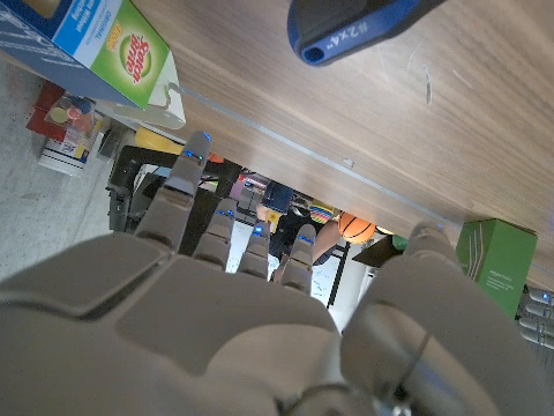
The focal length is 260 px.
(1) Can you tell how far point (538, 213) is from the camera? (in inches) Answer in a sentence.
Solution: Relative to the camera, point (538, 213) sits at a depth of 10.1 inches.
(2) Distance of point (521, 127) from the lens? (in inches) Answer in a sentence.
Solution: In camera coordinates, point (521, 127) has a depth of 6.1 inches.
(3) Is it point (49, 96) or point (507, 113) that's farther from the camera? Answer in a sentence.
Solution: Of point (49, 96) and point (507, 113), the more remote from the camera is point (49, 96).
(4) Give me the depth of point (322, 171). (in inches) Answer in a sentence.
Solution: Point (322, 171) has a depth from the camera of 15.7 inches.
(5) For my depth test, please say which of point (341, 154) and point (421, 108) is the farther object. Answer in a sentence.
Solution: Of point (341, 154) and point (421, 108), the one sitting further away is point (341, 154).
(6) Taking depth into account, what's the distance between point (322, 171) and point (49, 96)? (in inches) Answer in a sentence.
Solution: In the real scene, point (322, 171) and point (49, 96) are separated by 29.0 inches, point to point.
